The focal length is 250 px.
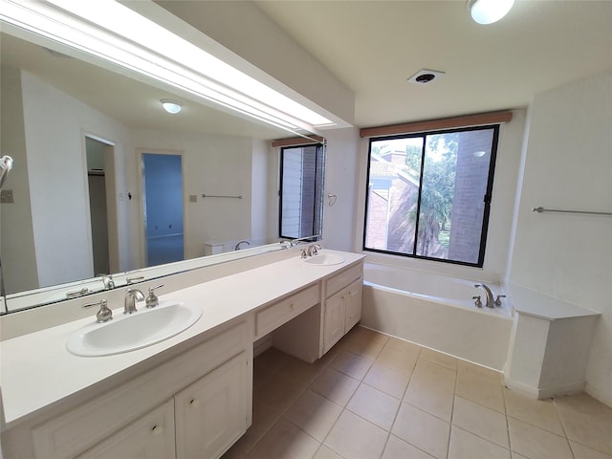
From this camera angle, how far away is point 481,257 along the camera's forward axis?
2.80 metres

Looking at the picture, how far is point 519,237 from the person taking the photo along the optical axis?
2.20m

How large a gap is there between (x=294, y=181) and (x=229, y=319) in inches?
60.8

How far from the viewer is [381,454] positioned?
130 cm

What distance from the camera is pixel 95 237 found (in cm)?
113

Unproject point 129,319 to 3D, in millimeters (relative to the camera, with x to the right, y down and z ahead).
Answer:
(-760, 389, 1057)

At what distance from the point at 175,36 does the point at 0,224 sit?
968mm

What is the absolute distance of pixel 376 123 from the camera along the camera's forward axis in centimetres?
309

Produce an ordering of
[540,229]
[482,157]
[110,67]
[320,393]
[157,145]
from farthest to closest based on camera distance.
1. [482,157]
2. [540,229]
3. [320,393]
4. [157,145]
5. [110,67]

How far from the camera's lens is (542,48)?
1.44 metres

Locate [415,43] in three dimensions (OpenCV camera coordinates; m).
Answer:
(0.64, -1.08, 1.43)

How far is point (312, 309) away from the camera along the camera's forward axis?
75.0 inches

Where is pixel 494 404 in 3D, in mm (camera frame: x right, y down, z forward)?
(1272, 1182, 1652)

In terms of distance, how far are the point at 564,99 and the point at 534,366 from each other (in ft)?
6.64

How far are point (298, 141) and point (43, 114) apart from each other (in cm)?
168

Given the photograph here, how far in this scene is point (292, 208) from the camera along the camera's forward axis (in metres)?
2.35

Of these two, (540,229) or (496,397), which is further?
(540,229)

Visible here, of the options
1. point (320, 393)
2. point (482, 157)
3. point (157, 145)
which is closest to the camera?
point (157, 145)

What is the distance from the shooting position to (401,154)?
3.22 meters

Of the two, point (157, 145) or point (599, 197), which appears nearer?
point (157, 145)

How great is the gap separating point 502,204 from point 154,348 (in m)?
3.25

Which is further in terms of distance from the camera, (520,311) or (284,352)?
(284,352)

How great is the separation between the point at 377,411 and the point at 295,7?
232 cm
